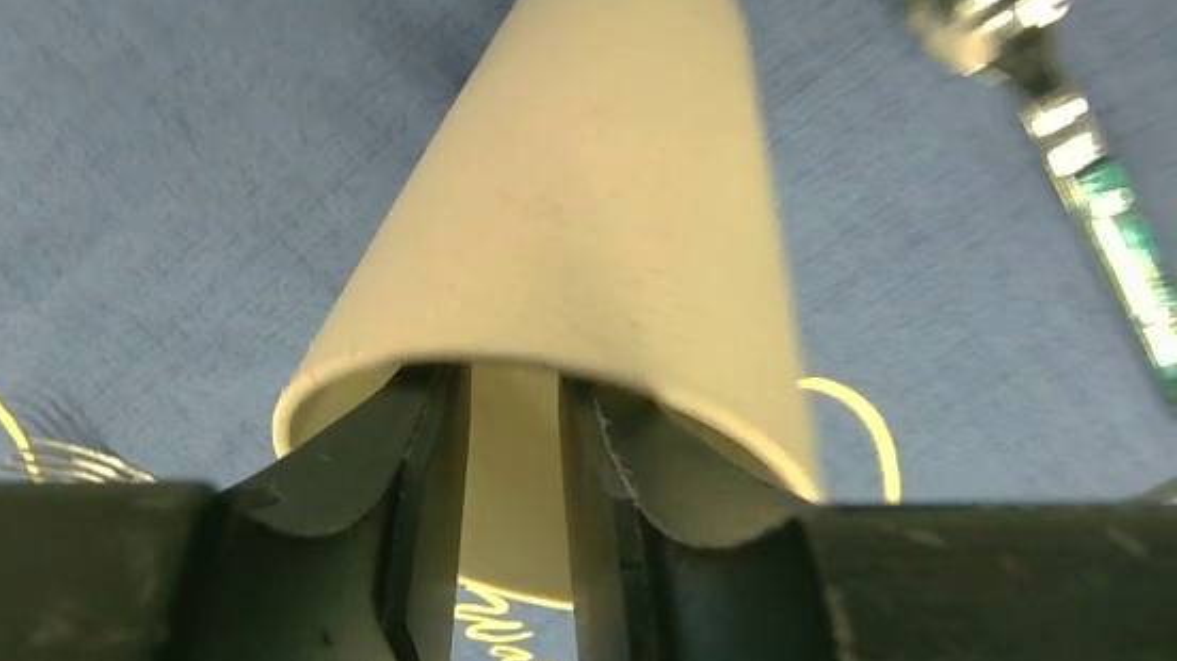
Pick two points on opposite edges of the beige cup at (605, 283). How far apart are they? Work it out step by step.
Physical size ≈ 7.3 cm
Endpoints: (416, 171), (805, 402)
Apparent size = √((805 - 416)² + (402 - 171)²) = 452 px
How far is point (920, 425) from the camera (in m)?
0.277
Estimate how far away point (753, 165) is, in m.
0.150
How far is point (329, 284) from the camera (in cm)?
26.0
